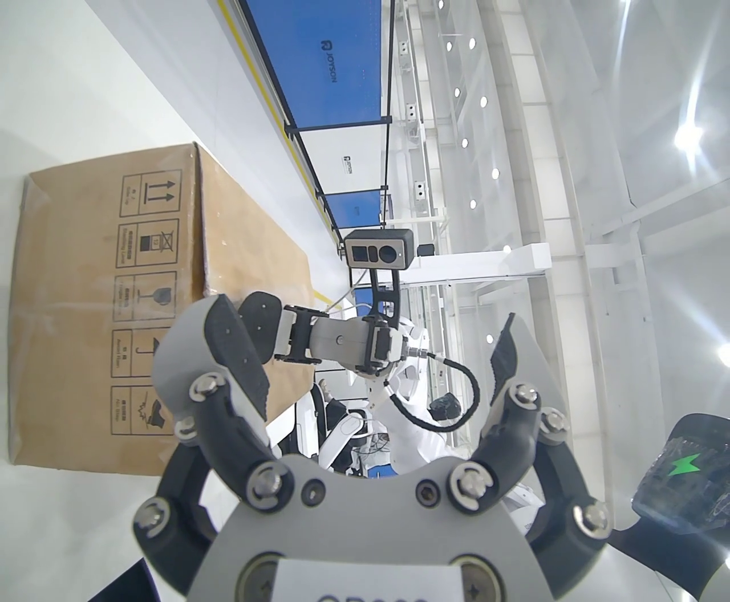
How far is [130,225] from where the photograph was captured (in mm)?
187

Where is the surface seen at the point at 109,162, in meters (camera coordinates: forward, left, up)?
(0.192, 0.199, 0.105)

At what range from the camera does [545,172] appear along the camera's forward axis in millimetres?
5458

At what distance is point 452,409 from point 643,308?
3.702 metres

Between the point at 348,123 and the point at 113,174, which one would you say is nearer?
the point at 113,174

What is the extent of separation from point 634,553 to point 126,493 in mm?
679

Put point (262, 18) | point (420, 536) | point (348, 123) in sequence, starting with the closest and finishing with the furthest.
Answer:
point (420, 536) → point (262, 18) → point (348, 123)

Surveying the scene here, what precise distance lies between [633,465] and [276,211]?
5915mm

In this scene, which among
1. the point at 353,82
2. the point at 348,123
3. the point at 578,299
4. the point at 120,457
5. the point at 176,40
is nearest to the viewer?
the point at 120,457

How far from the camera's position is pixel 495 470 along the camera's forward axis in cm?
6.0

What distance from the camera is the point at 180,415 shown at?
0.235 feet

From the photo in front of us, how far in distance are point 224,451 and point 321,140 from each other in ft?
12.027

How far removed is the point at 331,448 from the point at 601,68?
6.493 m

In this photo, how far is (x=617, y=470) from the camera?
4009 mm

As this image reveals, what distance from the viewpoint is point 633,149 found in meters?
3.578

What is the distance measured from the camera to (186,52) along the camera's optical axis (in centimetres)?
130.7

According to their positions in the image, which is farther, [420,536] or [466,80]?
[466,80]

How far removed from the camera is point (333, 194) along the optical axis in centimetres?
431.4

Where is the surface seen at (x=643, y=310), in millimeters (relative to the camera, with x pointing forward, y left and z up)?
(3654, -3880, -126)

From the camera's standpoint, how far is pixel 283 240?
0.366 meters

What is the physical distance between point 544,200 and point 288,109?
5164mm

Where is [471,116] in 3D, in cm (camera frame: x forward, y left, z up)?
(668.3, -251.1, 468.4)

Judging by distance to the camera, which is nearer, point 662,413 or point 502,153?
point 662,413
